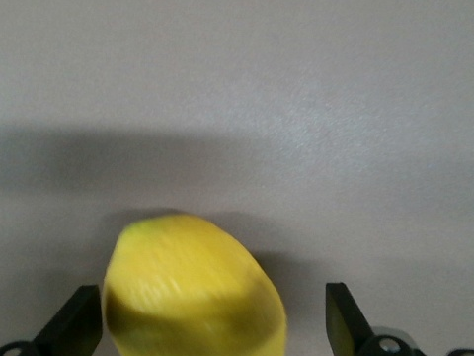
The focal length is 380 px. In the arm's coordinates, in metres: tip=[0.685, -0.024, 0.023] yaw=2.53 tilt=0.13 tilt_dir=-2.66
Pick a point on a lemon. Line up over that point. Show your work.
Lemon: at (193, 302)
Where the gripper would land: (214, 289)
Offset right in the picture ~ -0.007 m
Offset up in the picture ~ 0.008 m, ignoring height (the point only appears below the landing spot because of the viewpoint)
Picture right, in the arm's axes = (cos(yaw), sin(yaw)) = (cos(2.53), sin(2.53)) = (-0.819, 0.574)
Picture up, in the arm's axes = (-sin(yaw), cos(yaw)) = (-0.574, -0.819)
Move = offset right * picture right + offset up * picture up = -0.007 * (-0.819, 0.574) + 0.008 * (-0.574, -0.819) = (0.001, -0.011) m
Goal = tip + move = (0.685, -0.024) + (0.001, -0.011) = (0.686, -0.035) m
Length of the move = sqrt(0.001**2 + (-0.011)**2) = 0.011 m
Already lined up (within 0.02 m)? 0.011 < 0.02, so yes
